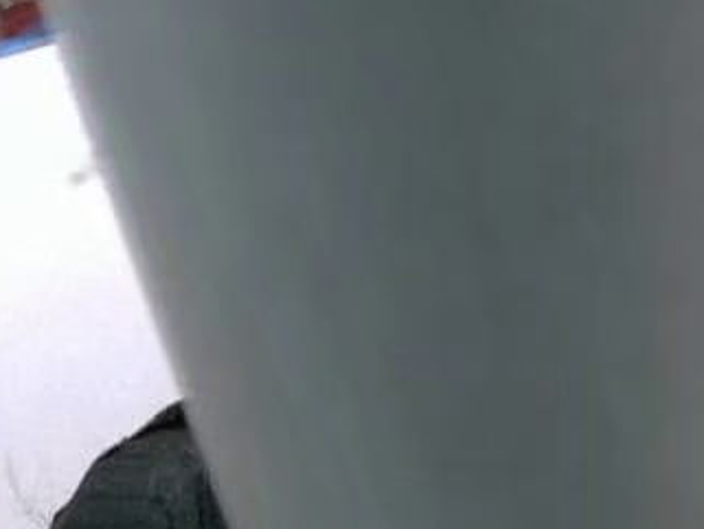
3D dist point column 413, row 36 to point column 165, row 479 (inches) = 2.2
foreground pick, point column 165, row 479 vs point column 610, row 181 = point column 610, row 181
depth to point column 130, row 448 (inches) = 3.4
